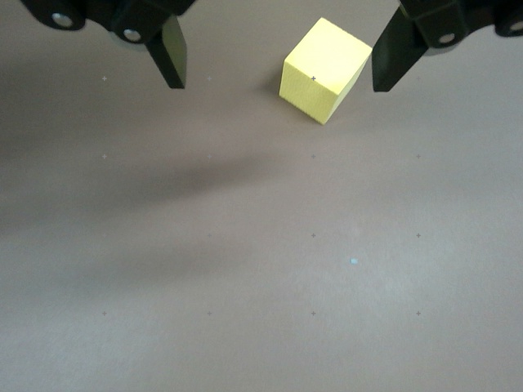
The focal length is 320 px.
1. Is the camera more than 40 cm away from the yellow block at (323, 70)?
No.
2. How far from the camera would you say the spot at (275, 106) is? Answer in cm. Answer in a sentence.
The range from the camera to the spot at (275, 106) is 34.5 cm.
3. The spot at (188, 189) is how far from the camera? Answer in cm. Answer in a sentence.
Looking through the camera, the spot at (188, 189) is about 31.9 cm away.
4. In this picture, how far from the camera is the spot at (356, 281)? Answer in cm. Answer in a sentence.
As far as I can tell, the spot at (356, 281) is 30.0 cm from the camera.
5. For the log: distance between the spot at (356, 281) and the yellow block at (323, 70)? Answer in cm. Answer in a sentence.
Going straight from the spot at (356, 281) to the yellow block at (323, 70) covers 19.9 cm.
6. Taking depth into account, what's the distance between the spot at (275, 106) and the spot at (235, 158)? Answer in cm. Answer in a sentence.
The estimated distance from the spot at (235, 158) to the spot at (275, 106) is 7.4 cm.
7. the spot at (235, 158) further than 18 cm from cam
Yes.
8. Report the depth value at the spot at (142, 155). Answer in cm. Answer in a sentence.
In this image, the depth of the spot at (142, 155) is roughly 32.7 cm.
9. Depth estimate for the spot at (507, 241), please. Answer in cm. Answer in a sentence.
The spot at (507, 241) lies at roughly 31.3 cm from the camera.
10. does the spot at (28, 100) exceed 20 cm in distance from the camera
Yes.
